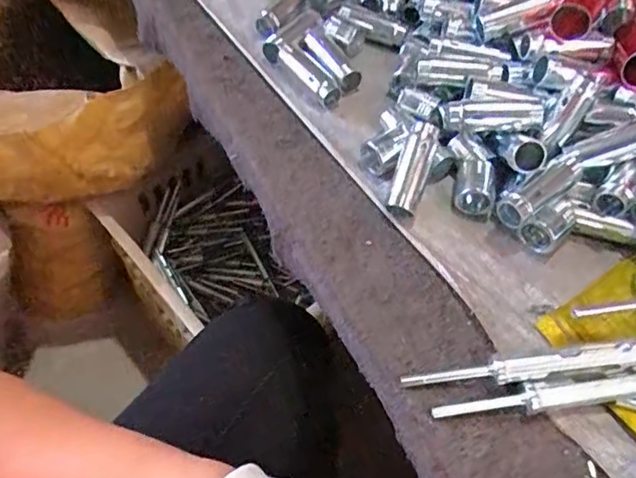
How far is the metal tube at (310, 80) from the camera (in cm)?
48.0
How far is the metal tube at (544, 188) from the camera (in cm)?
39.5
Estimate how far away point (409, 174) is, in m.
0.398
